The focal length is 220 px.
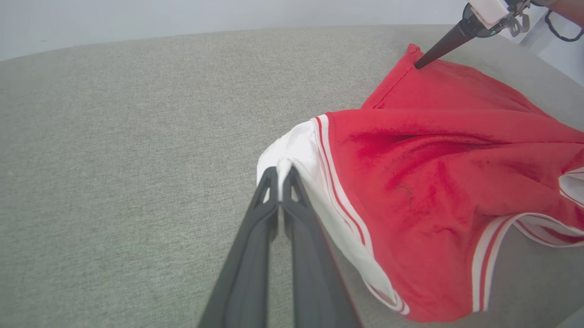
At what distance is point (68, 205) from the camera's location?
172 mm

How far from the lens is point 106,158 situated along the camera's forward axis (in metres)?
0.199

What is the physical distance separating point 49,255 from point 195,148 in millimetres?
130

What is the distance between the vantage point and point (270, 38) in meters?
0.358

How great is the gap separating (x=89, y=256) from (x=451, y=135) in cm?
33.2

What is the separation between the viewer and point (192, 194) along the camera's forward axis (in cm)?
18.6

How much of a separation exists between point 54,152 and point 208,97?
15.2cm

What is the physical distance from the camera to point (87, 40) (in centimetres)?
47.6

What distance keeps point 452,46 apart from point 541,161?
0.167 m

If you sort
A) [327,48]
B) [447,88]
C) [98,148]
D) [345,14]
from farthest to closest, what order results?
[345,14] → [327,48] → [447,88] → [98,148]

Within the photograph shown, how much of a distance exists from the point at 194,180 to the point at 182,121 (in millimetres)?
73

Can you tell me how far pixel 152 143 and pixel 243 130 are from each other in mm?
87

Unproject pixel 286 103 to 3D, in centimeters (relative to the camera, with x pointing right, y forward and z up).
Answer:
(-0.5, 25.9, 6.0)

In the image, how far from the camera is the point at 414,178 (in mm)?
204

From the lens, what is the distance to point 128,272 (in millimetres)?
152

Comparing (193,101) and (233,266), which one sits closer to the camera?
(233,266)

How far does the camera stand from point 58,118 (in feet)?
0.734

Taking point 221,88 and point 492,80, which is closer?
point 221,88

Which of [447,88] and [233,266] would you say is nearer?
[233,266]

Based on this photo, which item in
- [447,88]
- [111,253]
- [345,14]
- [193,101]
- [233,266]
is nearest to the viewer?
[233,266]

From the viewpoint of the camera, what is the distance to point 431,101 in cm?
28.2

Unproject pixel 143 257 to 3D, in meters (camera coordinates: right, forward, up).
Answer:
(-0.107, 0.158, -0.074)

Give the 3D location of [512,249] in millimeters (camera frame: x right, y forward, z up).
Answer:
(205, 196, -87)
